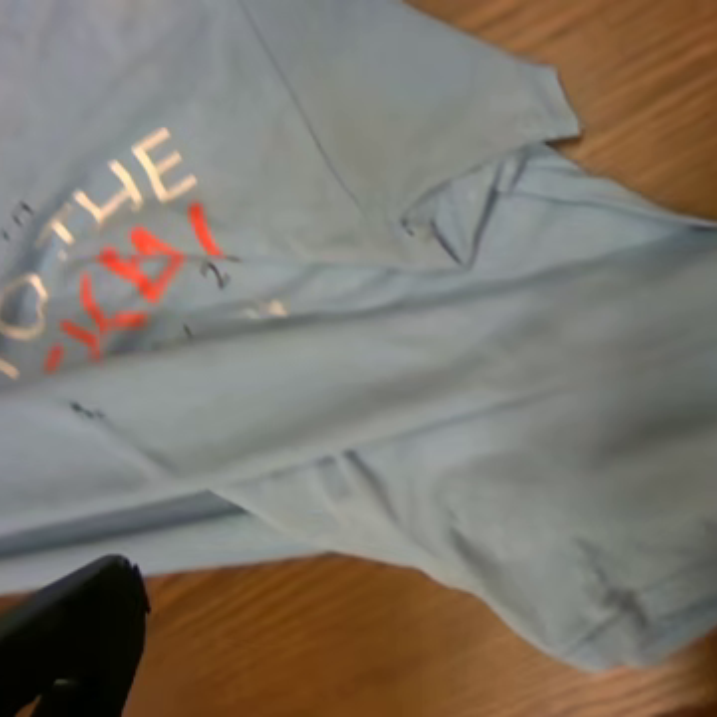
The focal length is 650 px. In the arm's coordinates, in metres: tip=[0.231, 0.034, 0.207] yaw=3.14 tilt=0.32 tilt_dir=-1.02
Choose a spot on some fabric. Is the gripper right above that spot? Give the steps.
Fabric: pixel (572, 397)
Spot straight below the gripper: (525, 360)
Error right in the picture ≈ 0.022 m
Error up in the picture ≈ -0.017 m
Picture right, in the arm's axes = (cos(yaw), sin(yaw)) = (cos(3.14), sin(3.14)) = (-1.000, 0.002)
Picture up, in the arm's axes = (-sin(yaw), cos(yaw)) = (-0.002, -1.000)
Move = error right · picture right + error up · picture up = 0.022 · (-1.000, 0.002) + (-0.017) · (-0.002, -1.000) = (-0.022, 0.017) m
Target = tip + move = (0.231, 0.034) + (-0.022, 0.017) = (0.209, 0.051) m
Distance to move = √((-0.022)² + 0.017²) = 0.028 m
Lined up (within 0.02 m)? 0.028 ≥ 0.02, so no
